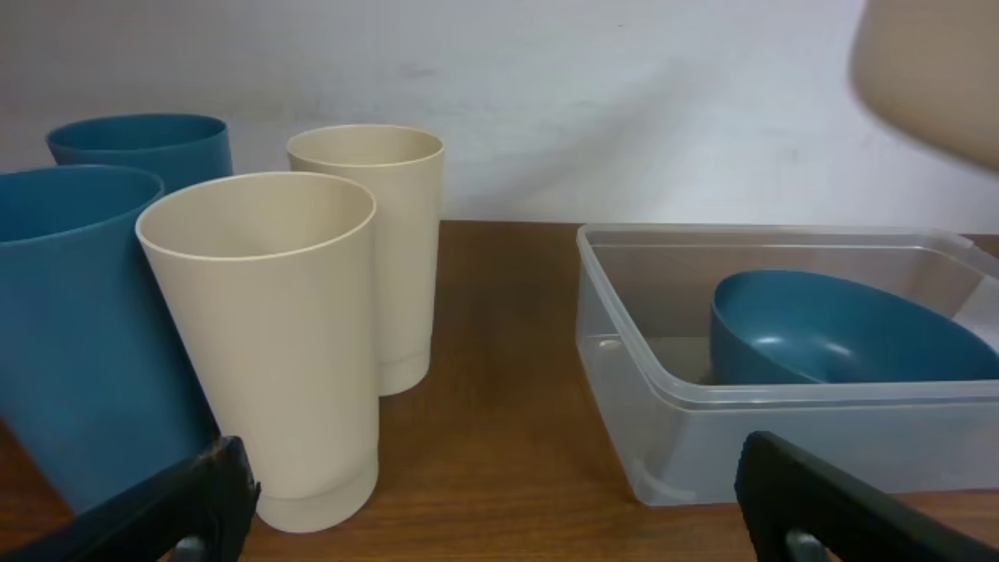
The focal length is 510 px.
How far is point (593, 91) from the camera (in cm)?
56.9
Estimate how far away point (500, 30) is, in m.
0.531
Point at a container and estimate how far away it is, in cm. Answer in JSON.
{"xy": [907, 434], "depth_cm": 25.9}
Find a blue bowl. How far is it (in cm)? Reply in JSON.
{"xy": [806, 327], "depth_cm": 40.6}
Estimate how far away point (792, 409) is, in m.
0.236
